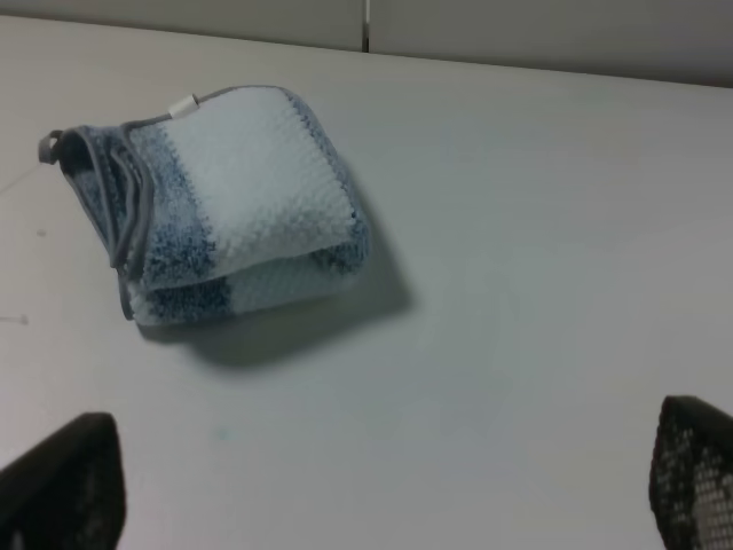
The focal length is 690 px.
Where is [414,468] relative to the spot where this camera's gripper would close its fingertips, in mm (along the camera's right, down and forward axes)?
(24, 77, 277)

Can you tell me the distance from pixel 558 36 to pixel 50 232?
483 millimetres

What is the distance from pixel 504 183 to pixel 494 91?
13.1 cm

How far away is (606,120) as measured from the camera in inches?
24.27

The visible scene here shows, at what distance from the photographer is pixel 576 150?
0.588 m

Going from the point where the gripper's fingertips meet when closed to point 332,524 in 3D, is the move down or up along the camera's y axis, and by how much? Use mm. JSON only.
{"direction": "down", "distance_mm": 101}

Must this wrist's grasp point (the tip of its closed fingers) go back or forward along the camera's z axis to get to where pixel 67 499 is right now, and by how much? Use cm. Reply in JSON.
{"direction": "back", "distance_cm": 2.0}

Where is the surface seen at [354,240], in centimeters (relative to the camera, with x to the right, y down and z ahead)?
(-0.6, -2.5, 43.3)

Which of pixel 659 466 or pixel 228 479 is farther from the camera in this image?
pixel 228 479

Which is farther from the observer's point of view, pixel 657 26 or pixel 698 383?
pixel 657 26

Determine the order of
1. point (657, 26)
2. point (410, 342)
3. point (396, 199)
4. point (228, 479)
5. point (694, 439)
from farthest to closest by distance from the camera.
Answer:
point (657, 26) > point (396, 199) > point (410, 342) > point (228, 479) > point (694, 439)

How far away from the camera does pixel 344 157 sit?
0.579 metres

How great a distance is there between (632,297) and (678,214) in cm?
10.1

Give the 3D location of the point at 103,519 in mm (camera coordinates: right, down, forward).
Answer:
(-41, 38, 111)

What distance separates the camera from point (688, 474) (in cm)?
10.7

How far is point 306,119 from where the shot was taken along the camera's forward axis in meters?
0.486

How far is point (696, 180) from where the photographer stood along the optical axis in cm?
56.4

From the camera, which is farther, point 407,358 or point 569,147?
point 569,147

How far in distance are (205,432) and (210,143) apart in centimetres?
19.6

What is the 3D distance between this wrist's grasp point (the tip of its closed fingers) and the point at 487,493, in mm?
289

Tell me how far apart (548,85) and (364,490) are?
43.6cm

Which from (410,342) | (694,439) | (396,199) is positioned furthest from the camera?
(396,199)

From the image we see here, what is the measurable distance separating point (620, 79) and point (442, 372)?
0.383m

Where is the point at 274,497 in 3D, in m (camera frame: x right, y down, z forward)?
(-0.049, 0.120, 0.384)

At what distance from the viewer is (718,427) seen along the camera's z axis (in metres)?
0.102

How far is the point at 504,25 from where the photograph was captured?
661mm

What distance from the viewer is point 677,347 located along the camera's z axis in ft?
1.491
